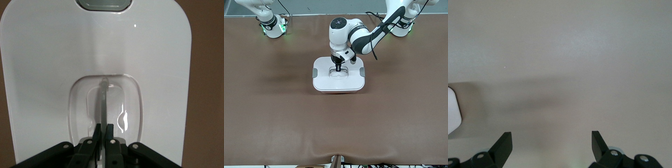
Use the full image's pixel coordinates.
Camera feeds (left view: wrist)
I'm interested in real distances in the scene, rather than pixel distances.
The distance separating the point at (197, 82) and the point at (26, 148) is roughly 14.5 inches.
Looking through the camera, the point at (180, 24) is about 6.9 inches away.
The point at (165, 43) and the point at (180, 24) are 1.2 inches apart.
